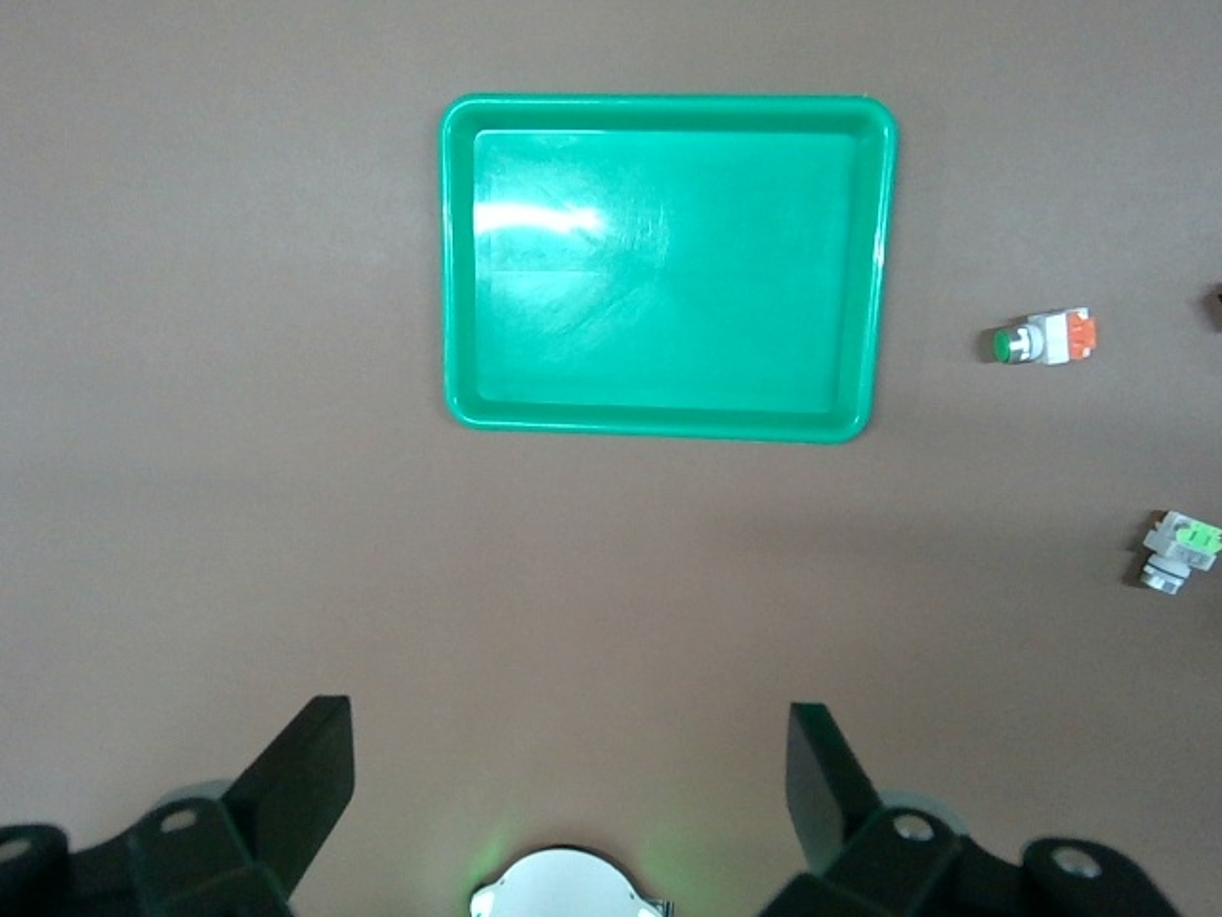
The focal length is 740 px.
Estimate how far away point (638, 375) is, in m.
0.60
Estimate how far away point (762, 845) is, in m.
0.69
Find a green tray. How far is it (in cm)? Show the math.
Location: (663, 258)
Endpoints: (444, 265), (883, 270)
Span in the image = √((883 - 444)² + (270 - 265)²) = 439 px
True span ≈ 33.4 cm
Distance from the camera = focal length × true span / span in the image = 740 × 33.4 / 439 = 56.3 cm
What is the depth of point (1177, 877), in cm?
66.7
